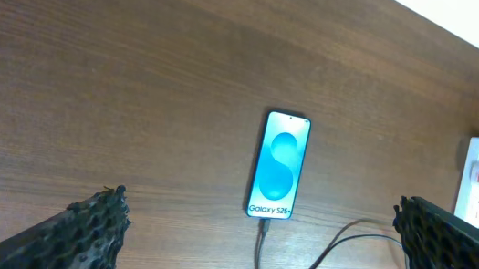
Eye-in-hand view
The estimated length of the phone located at (286,133) is 156 millimetres.
The z-distance from the camera to the phone located at (286,133) is 446 millimetres.
